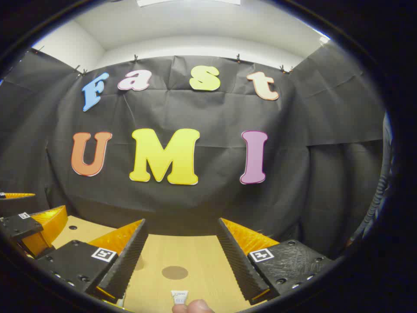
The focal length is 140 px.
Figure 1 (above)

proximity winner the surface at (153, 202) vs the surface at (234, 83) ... The surface at (153, 202)
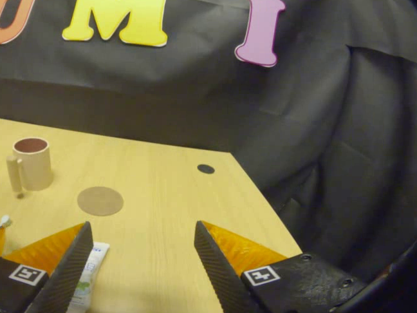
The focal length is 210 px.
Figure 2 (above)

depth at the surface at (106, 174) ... 0.429 m
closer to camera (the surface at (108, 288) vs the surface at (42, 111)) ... The surface at (108, 288)
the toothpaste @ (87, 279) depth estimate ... 0.191 m
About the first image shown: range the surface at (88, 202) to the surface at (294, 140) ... 1.317 m
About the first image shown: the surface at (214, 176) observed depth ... 0.662 m
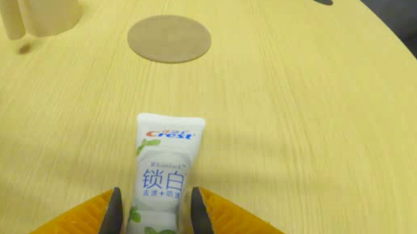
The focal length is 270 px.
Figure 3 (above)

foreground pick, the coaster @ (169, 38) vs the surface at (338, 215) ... The surface at (338, 215)
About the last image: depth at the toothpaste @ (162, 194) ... 0.142 m
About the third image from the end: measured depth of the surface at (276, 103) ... 0.804 m
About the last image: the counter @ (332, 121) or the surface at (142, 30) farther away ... The surface at (142, 30)
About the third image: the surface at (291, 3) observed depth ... 0.371 m
